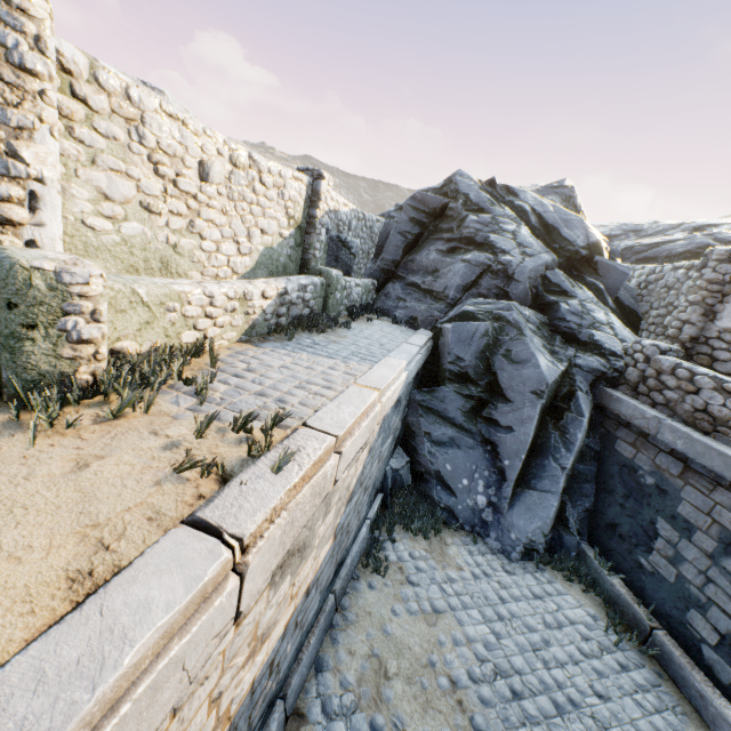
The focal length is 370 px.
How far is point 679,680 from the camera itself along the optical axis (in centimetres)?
530

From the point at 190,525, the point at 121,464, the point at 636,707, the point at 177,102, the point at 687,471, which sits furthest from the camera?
the point at 177,102

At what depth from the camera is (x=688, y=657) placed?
541cm

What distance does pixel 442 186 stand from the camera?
1193 centimetres

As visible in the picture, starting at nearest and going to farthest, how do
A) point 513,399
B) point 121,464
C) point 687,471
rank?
1. point 121,464
2. point 687,471
3. point 513,399

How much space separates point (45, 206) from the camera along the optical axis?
133 inches

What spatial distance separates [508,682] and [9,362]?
6703 millimetres

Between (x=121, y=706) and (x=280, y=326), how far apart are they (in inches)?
233

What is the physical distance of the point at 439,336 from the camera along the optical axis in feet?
29.5

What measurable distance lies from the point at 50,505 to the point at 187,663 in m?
1.24

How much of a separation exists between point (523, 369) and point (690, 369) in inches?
109

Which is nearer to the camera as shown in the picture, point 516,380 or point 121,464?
point 121,464

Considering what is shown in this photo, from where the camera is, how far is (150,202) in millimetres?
4598

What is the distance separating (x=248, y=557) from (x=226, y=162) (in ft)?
18.7

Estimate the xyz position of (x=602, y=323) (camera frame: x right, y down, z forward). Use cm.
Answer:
(566, -100, 873)

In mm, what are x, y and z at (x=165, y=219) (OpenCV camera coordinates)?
(-2669, -1939, 4867)

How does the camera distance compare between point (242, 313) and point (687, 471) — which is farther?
point (687, 471)

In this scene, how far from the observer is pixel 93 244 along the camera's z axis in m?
4.08

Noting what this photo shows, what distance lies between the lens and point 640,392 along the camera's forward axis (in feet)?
24.6

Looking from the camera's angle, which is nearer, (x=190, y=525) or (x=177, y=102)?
(x=190, y=525)

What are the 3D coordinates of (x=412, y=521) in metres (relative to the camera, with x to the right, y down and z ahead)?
(0.96, 3.16, 7.41)

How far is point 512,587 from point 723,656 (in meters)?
2.75

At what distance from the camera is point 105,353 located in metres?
3.40
